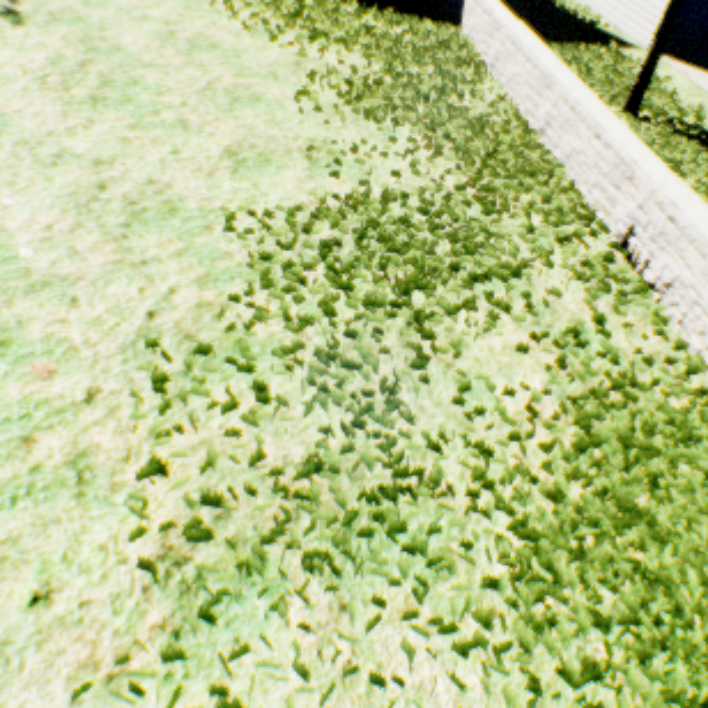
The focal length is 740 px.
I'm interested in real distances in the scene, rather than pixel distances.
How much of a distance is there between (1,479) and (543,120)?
23.5 ft

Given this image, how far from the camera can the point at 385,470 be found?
393 centimetres

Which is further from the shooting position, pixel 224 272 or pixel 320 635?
pixel 224 272

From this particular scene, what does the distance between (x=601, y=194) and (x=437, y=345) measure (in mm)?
3257

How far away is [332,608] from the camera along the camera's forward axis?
3.29 m

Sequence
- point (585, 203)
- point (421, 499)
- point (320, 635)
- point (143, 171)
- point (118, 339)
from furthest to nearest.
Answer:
point (585, 203), point (143, 171), point (118, 339), point (421, 499), point (320, 635)

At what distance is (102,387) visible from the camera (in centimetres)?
393

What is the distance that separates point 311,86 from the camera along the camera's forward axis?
8056mm

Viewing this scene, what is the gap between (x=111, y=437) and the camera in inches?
146

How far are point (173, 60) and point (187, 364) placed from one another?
493 cm

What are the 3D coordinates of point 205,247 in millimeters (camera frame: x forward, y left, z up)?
(5110, 1015, 766)

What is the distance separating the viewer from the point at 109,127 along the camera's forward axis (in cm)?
616

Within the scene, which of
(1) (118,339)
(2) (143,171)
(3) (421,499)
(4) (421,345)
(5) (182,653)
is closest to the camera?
(5) (182,653)

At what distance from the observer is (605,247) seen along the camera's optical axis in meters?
6.63

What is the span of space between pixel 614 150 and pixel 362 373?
13.2 ft

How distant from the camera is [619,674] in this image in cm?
335

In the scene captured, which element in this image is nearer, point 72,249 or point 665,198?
point 72,249

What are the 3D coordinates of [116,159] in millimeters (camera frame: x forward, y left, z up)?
(5761, 1868, 1557)

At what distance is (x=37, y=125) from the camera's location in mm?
5898

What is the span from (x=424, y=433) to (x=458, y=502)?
0.45m

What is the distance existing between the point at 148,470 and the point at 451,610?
4.86ft

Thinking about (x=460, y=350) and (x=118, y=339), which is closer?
(x=118, y=339)

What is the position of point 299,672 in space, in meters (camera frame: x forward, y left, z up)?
(3.05, 0.19, -1.17)
